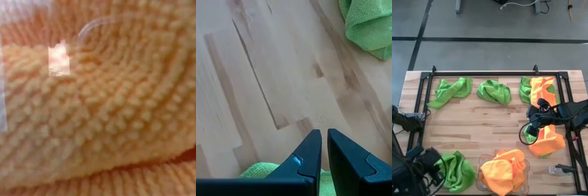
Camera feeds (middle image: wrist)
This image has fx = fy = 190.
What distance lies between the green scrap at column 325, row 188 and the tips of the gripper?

118 mm

